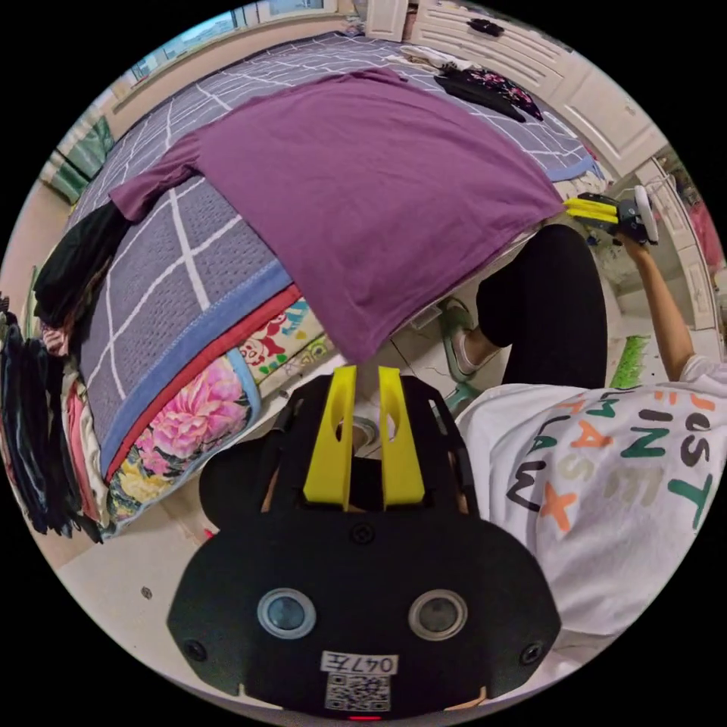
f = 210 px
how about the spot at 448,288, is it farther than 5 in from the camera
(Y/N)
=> Y.
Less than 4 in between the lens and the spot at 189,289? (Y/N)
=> N.
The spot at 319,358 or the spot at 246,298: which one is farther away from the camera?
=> The spot at 319,358.
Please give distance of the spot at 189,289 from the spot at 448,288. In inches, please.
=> ~13.3 in.
